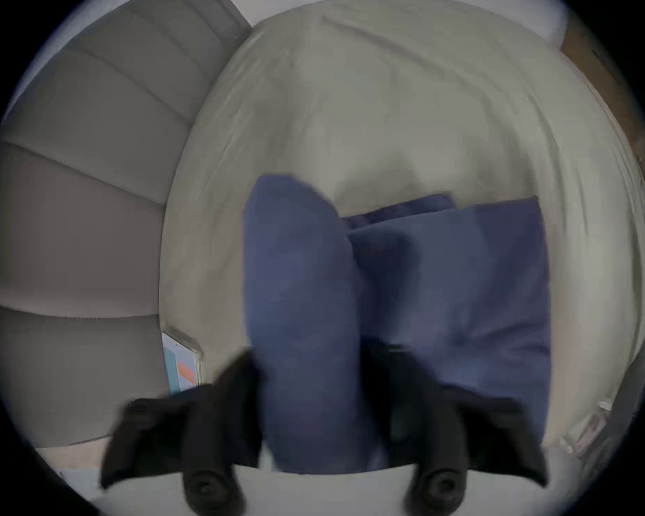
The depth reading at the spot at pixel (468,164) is 12.1 cm.
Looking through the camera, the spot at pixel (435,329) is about 11.3 cm away.
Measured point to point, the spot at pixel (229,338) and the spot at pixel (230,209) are 13.5 cm apart.
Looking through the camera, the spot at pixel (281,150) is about 17.9 cm away.
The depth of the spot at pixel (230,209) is 19.2 cm.
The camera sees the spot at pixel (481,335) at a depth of 10.2 cm.
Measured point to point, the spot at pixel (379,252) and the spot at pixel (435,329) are 6.7 cm apart.
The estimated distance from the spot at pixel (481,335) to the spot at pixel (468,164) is 13.4 cm.
